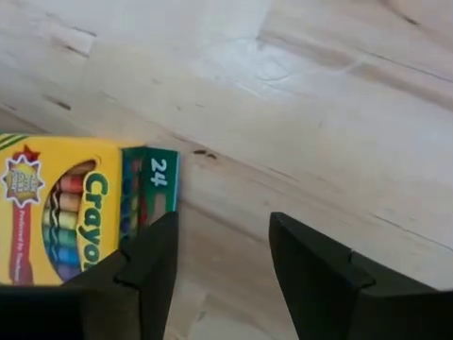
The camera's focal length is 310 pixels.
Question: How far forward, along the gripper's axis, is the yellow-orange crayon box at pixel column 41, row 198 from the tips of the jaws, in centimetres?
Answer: 1.3 centimetres

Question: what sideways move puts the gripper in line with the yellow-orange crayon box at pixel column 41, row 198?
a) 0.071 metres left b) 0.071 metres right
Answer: a)

